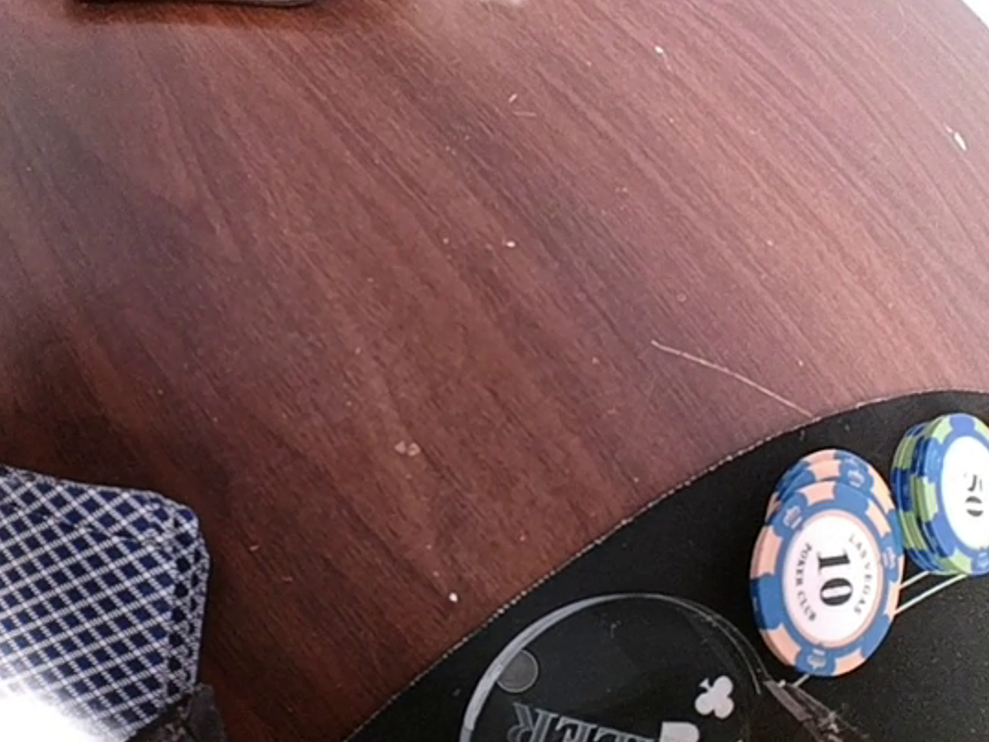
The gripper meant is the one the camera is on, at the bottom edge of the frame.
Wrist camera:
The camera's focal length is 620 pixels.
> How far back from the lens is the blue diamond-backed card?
Depth: 8.1 centimetres.
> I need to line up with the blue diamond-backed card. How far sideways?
Maybe 7.3 centimetres to the left.
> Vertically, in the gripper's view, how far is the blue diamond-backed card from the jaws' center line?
Target offset 2.6 centimetres up.
